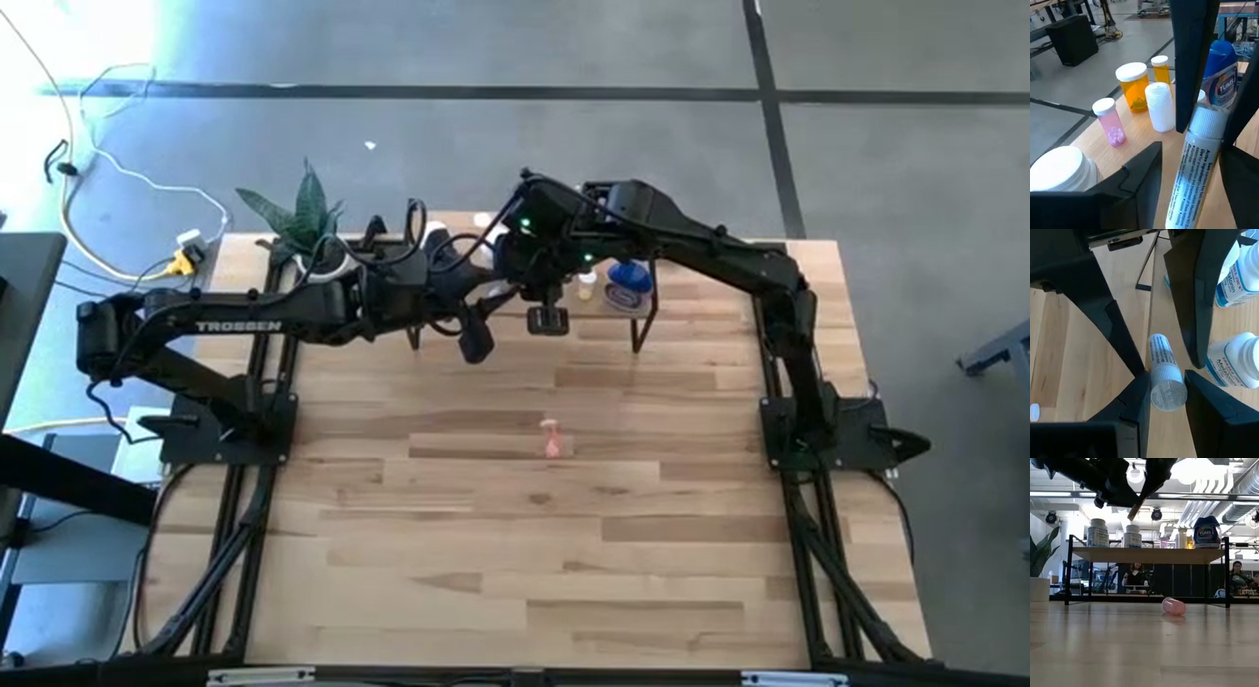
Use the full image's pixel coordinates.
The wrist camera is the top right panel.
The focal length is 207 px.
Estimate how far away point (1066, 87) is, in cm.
245.3
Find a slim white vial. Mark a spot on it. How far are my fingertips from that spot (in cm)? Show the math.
Where the fingertips would meet: pixel (1194, 152), depth ~ 11.0 cm
Slim white vial: pixel (1193, 166), depth ~ 10.1 cm
Forward = object depth - fingertip depth = 10.1 - 11.0 = -0.9 cm
Right of the fingertips ~ -0.2 cm
Down from the fingertips ~ 0.6 cm
Total distance = sqrt(forward**2 + right**2 + down**2) = sqrt((-0.9)**2 + (-0.2)**2 + 0.6**2) = 1.1 cm
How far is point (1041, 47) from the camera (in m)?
2.81
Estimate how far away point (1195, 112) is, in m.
0.10
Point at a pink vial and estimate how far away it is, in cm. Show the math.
Location: (1109, 121)
Edges: (1101, 98), (1117, 145)
Span in the image = sqrt((1117 - 1101)**2 + (145 - 98)**2) = 50 px
True span ~ 6.5 cm
Depth = focal length * true span / span in the image = 207 * 6.5 / 50 = 26.9 cm
